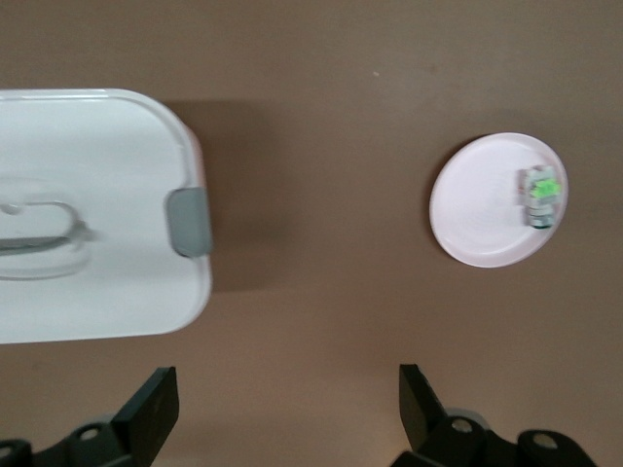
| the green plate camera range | No green plate in this image. |
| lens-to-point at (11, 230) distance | 34cm. |
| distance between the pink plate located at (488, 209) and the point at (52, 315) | 54cm. |
